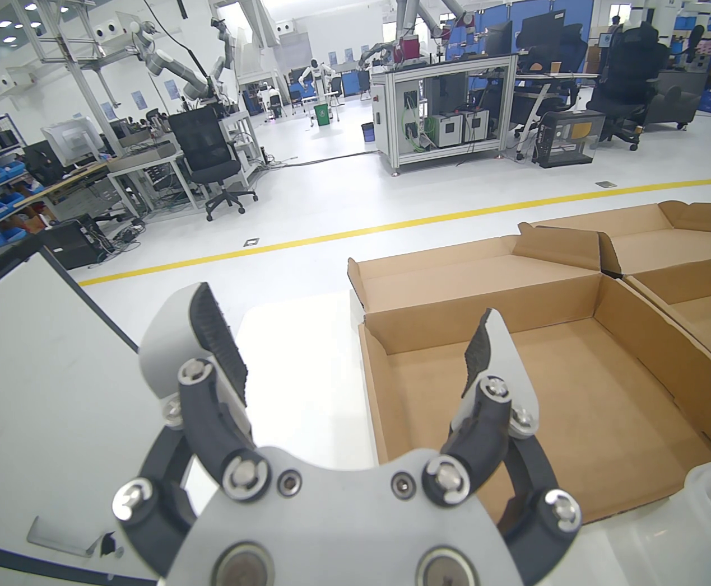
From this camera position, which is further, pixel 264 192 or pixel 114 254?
pixel 264 192

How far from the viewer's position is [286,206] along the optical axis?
276.8 cm

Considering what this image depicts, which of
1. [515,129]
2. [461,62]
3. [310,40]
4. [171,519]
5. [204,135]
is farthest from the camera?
[310,40]

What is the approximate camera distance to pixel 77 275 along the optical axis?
7.648 feet

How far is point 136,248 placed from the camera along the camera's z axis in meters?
2.55

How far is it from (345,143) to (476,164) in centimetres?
223.2

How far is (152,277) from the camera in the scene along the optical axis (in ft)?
6.77

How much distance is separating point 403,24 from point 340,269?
2.68m

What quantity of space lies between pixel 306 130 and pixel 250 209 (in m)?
3.13

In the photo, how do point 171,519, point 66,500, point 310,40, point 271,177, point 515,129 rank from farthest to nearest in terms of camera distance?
point 310,40, point 271,177, point 515,129, point 66,500, point 171,519

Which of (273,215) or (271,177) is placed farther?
(271,177)

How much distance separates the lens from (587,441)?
24.7 cm

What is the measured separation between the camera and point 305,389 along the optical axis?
352 millimetres

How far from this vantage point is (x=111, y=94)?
9.929 ft

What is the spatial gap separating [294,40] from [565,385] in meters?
7.29

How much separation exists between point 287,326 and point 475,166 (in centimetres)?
304.5

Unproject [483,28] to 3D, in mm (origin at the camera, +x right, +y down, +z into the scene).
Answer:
(1368, -2832, 2726)

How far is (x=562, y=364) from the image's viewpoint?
31.5 cm

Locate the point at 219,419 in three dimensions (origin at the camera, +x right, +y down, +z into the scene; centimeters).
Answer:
(-3.7, 3.5, 7.0)

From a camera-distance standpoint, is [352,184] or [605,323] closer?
[605,323]

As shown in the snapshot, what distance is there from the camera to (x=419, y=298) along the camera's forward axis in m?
0.36

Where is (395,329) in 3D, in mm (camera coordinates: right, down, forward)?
(52, 48, 352)

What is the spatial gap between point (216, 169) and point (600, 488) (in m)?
3.32
